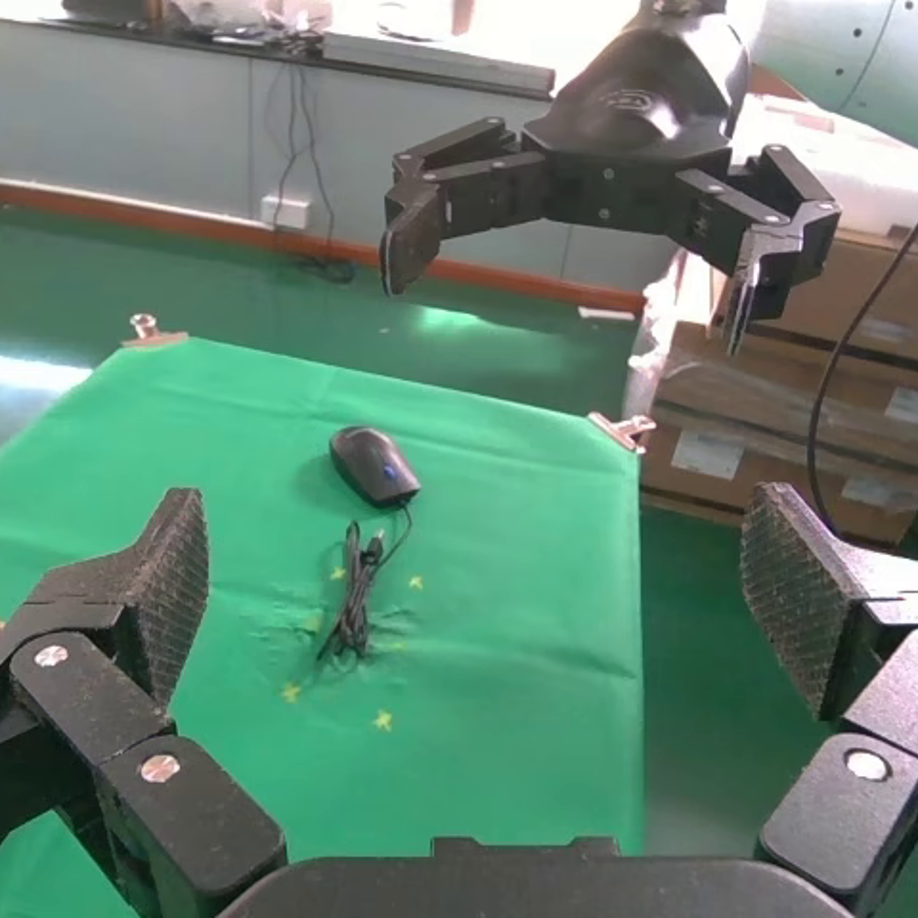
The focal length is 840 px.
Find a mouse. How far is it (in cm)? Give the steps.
Location: (375, 465)
Edges: (350, 487), (397, 444)
Span in pixels = sqrt((397 - 350)^2 + (487 - 444)^2) = 64 px
Physical span ≈ 6.0 cm
Distance from the camera = focal length * physical span / span in pixels = 840 * 6.0 / 64 = 78.8 cm
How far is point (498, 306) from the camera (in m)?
2.92
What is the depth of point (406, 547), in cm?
71.1
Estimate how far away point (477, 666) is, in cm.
60.8
